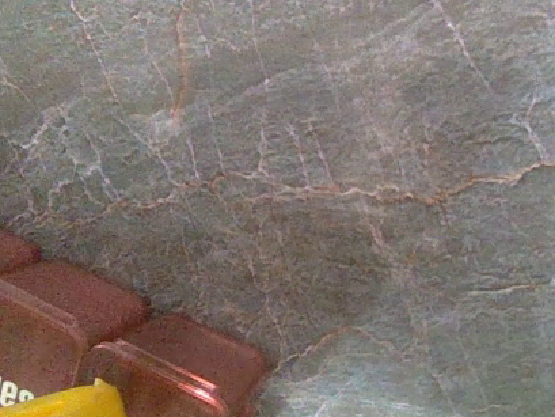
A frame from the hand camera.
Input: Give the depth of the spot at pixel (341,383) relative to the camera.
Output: Approx. 10.6 centimeters
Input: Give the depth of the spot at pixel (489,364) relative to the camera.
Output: Approx. 9.5 centimeters
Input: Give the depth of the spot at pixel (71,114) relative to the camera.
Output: Approx. 11.8 centimeters
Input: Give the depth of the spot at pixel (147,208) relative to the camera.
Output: Approx. 11.5 centimeters
